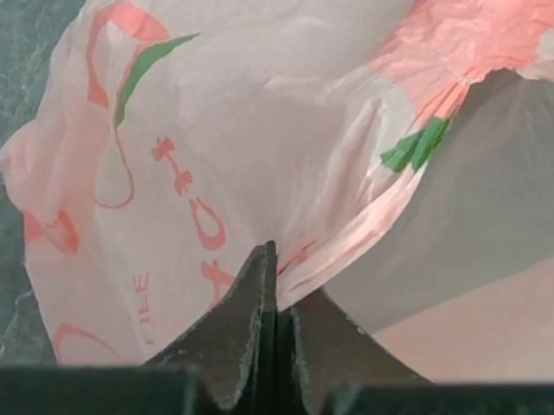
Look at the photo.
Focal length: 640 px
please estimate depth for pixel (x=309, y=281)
11 centimeters
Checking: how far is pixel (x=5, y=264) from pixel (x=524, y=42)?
33 centimeters
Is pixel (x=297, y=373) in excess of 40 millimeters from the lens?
yes
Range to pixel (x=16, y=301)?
39 centimeters
